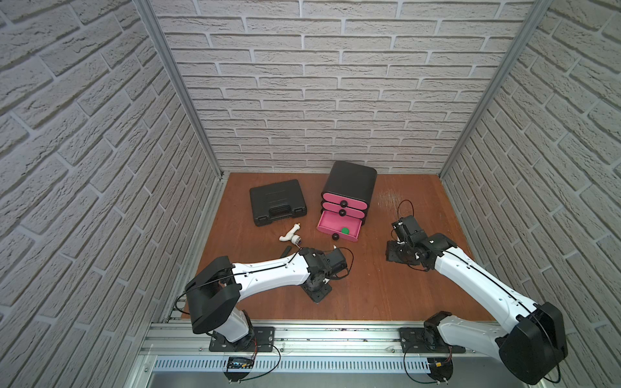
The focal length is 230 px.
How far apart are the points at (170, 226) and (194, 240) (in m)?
0.19
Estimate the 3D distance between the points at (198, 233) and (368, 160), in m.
0.89
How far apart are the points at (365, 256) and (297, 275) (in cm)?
47.4
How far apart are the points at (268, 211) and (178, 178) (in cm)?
37.0
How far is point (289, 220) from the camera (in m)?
1.05
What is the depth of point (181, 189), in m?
0.94
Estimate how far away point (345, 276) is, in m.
0.69
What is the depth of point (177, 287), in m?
0.91
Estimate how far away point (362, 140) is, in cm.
111.6
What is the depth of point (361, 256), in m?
0.94
